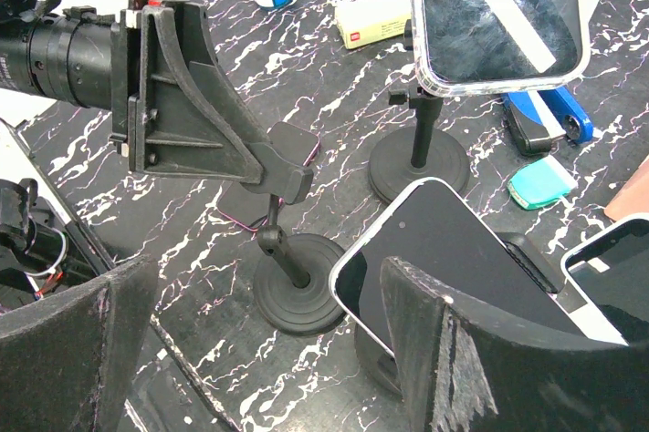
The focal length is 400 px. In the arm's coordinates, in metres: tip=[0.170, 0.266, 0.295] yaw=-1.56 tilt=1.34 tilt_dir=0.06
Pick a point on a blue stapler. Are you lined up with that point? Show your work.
Blue stapler: pixel (547, 117)
Going straight down, the gripper lands at: (345, 356)
Gap right in the picture ≈ 0.240 m
Gap up in the picture ≈ 0.231 m
Picture right, in the arm's axes = (cos(yaw), sin(yaw)) = (cos(-1.56), sin(-1.56)) = (0.011, -1.000)
Picture up, in the arm's axes = (-sin(yaw), cos(yaw)) = (1.000, 0.011)
Move = gap right × picture right + gap up × picture up = 0.240 × (0.011, -1.000) + 0.231 × (1.000, 0.011) = (0.234, -0.237) m
Target = tip + move = (0.170, 0.266) + (0.234, -0.237) = (0.404, 0.029) m
Length of the move = √(0.234² + (-0.237)²) = 0.333 m
Lined up (within 0.02 m)? 0.333 ≥ 0.02, so no
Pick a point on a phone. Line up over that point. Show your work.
Phone: pixel (619, 265)
Going straight down, the gripper lands at: (345, 356)
Gap right in the picture ≈ 0.217 m
Gap up in the picture ≈ 0.044 m
Picture right, in the arm's axes = (cos(yaw), sin(yaw)) = (cos(-1.56), sin(-1.56)) = (0.011, -1.000)
Picture up, in the arm's axes = (-sin(yaw), cos(yaw)) = (1.000, 0.011)
Move = gap right × picture right + gap up × picture up = 0.217 × (0.011, -1.000) + 0.044 × (1.000, 0.011) = (0.046, -0.217) m
Target = tip + move = (0.170, 0.266) + (0.046, -0.217) = (0.216, 0.049) m
Length of the move = √(0.046² + (-0.217)²) = 0.222 m
Already lined up (within 0.02 m)? 0.222 ≥ 0.02, so no
